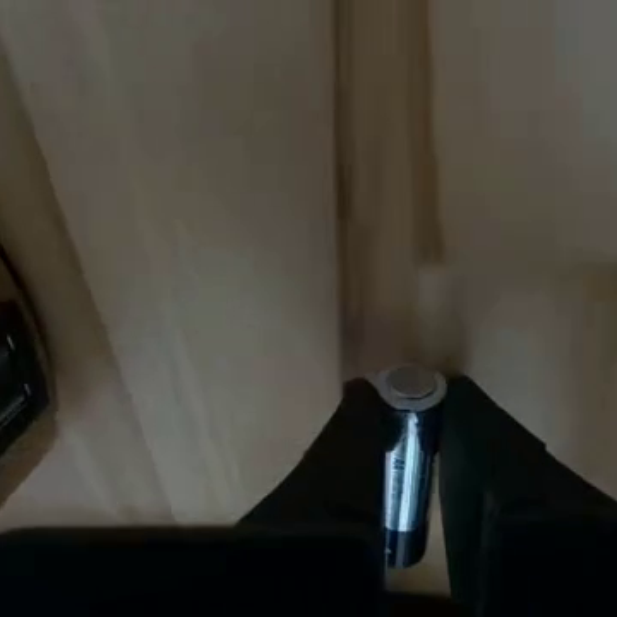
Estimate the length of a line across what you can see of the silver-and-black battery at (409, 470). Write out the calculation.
Real size ≈ 4.1 cm
Opposite edges: (409, 365), (409, 566)
Size in the image = 566 − 365 = 201 px
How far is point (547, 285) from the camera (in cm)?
9.5
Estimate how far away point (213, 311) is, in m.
0.110
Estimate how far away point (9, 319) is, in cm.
10.9
